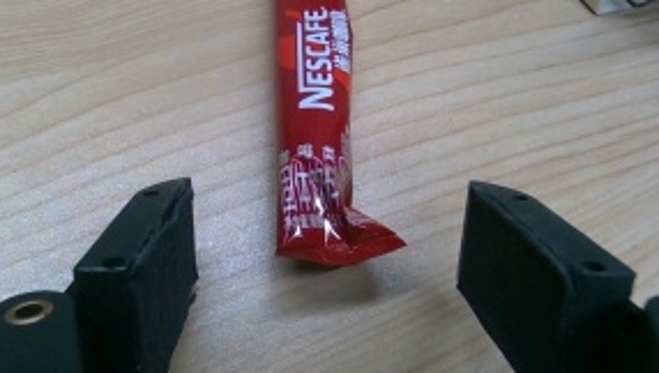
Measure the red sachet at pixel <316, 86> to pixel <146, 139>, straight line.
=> 4.5cm
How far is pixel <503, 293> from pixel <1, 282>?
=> 9.8cm
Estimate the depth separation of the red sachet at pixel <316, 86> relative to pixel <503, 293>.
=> 3.5cm
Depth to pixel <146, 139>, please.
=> 12.3cm
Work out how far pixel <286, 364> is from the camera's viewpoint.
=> 10.2cm
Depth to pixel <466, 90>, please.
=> 15.2cm
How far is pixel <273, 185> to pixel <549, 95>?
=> 9.1cm
